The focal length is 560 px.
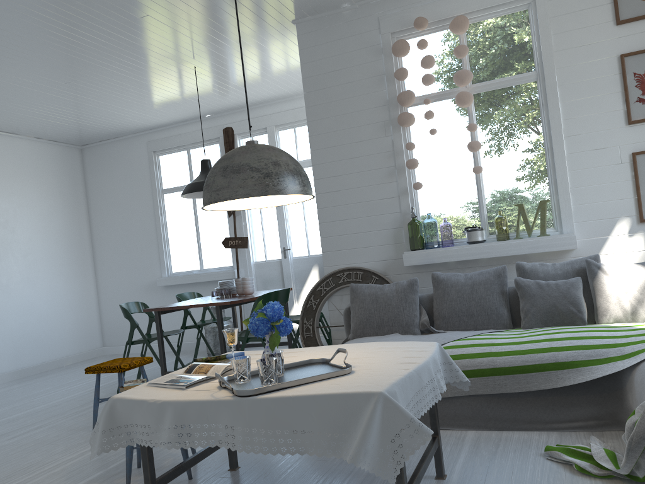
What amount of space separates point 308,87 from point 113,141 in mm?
5199

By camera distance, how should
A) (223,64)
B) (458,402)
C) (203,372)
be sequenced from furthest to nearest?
(223,64) → (458,402) → (203,372)

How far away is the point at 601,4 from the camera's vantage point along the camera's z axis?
4.66 meters

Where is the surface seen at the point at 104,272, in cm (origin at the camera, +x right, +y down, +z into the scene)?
(-378, 35, 971)

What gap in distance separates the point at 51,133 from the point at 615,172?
7934 millimetres

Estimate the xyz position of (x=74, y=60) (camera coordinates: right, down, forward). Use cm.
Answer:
(-267, -206, 601)

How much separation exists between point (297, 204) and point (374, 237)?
3112 millimetres

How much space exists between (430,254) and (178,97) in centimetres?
449

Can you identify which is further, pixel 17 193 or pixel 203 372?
pixel 17 193

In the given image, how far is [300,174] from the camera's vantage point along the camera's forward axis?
283cm

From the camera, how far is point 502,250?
4.86 meters

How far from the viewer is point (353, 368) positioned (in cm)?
271

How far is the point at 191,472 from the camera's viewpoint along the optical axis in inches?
136

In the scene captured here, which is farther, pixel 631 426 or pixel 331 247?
pixel 331 247

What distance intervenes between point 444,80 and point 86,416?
4.67 metres

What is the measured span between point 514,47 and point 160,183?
6.18 m

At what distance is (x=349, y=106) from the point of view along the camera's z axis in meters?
5.50

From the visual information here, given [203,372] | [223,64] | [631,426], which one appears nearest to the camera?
[631,426]

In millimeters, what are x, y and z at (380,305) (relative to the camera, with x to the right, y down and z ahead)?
(499, 461, 4784)

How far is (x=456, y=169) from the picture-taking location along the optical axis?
5.21 metres

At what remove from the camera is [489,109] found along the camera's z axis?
16.7 ft

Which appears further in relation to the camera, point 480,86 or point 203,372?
point 480,86

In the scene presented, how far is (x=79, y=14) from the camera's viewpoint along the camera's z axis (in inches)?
197
